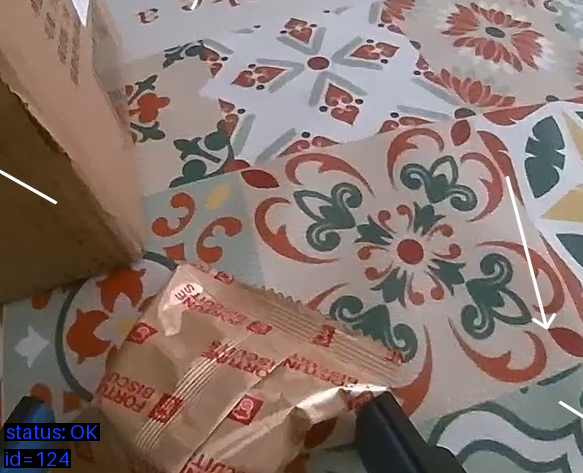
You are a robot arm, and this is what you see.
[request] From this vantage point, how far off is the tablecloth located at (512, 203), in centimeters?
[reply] 15.5cm
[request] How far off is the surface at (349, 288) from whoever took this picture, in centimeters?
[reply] 14.3cm
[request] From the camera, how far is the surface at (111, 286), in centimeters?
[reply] 15.2cm
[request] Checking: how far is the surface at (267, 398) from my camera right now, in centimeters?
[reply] 9.8cm
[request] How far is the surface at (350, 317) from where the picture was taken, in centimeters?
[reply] 13.9cm
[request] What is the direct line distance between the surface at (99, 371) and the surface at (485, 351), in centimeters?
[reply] 11.5cm
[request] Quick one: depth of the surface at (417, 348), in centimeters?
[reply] 13.2cm
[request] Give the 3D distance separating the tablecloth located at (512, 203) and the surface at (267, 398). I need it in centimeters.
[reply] 10.9cm
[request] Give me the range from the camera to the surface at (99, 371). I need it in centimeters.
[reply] 13.6cm
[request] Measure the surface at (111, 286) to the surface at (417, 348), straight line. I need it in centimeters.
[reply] 9.8cm
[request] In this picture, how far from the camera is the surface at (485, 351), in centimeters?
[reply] 12.9cm
